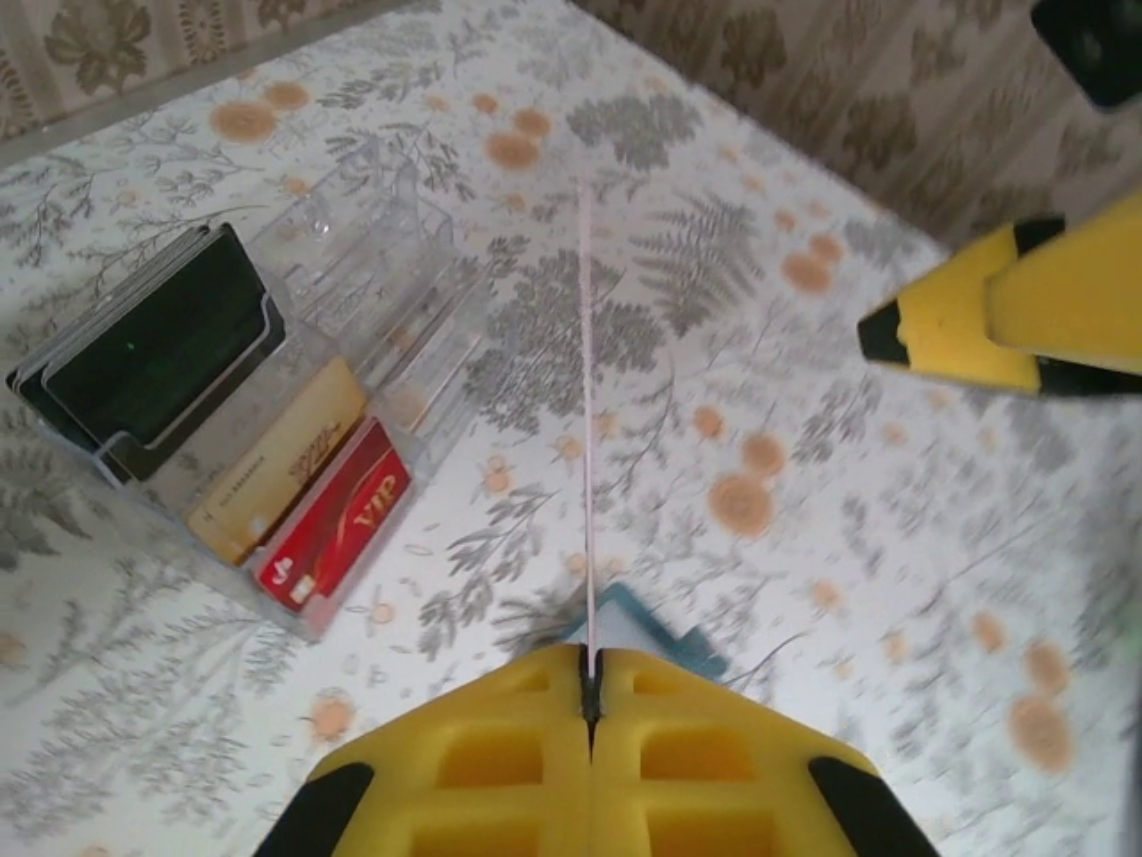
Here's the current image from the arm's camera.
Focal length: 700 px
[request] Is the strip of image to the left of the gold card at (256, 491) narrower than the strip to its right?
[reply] yes
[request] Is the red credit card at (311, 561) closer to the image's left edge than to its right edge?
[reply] yes
